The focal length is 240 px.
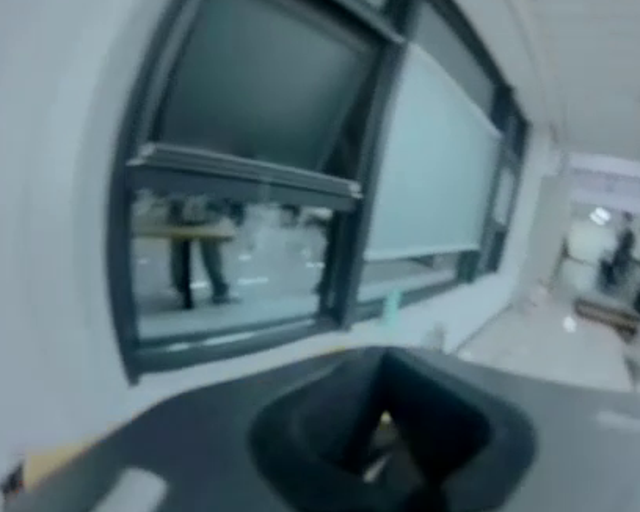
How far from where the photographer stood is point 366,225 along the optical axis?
1055 millimetres

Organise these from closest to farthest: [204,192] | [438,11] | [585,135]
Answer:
[204,192], [438,11], [585,135]

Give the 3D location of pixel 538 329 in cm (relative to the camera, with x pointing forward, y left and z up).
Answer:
(169.8, -210.5, -82.1)

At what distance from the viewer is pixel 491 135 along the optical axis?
1563 millimetres

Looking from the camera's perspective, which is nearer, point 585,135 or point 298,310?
point 298,310

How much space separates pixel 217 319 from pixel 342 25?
144.9 centimetres

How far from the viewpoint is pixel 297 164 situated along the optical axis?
107.5 cm

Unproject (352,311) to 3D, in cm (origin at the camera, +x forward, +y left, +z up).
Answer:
(118.7, -15.4, -28.3)

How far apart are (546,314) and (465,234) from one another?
1648 mm

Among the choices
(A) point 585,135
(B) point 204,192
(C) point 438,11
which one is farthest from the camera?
(A) point 585,135

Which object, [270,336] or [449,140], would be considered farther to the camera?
[449,140]

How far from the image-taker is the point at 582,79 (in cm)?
87.7

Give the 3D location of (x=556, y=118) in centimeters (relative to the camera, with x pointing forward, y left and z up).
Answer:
(160.3, -269.5, 161.1)

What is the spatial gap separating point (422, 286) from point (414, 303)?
225 millimetres

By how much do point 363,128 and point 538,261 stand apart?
256.9 cm

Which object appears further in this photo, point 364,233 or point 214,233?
point 214,233

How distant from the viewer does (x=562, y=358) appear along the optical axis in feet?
4.070

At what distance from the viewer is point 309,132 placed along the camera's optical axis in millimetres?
1029

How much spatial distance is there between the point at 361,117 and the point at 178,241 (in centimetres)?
137.9

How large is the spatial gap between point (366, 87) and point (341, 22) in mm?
319

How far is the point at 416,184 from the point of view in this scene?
127.9cm

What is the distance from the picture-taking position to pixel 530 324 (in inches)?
70.27

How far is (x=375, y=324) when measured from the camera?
1316mm
